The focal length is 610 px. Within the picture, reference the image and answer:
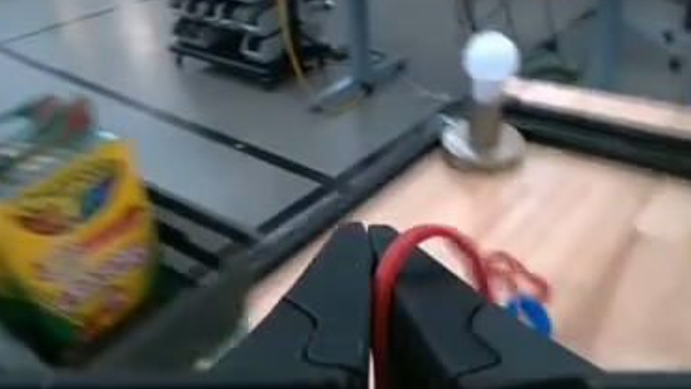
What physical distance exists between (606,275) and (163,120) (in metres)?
2.700

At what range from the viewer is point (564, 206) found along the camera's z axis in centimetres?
65.1

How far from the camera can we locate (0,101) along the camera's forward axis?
3.163 m

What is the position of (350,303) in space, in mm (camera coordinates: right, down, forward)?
(0, 13, 75)

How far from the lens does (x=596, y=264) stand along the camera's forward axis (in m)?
0.570

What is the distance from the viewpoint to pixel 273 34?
3.029m

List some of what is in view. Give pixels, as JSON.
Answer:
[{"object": "red band", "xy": [430, 253]}]

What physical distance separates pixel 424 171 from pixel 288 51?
250.9cm

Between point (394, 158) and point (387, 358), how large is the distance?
2.130ft

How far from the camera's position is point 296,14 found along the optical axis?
307.7 centimetres

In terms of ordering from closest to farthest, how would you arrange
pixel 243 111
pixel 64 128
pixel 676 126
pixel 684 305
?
pixel 64 128 < pixel 684 305 < pixel 676 126 < pixel 243 111

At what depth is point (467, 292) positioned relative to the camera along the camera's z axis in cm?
7.8

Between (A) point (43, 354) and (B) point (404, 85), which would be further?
(B) point (404, 85)

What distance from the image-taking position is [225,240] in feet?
1.007

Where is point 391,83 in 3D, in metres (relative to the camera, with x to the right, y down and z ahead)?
(0.230, -0.573, 3.084)

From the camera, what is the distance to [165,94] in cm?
323.2

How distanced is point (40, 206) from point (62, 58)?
158.95 inches

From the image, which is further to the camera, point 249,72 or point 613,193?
point 249,72
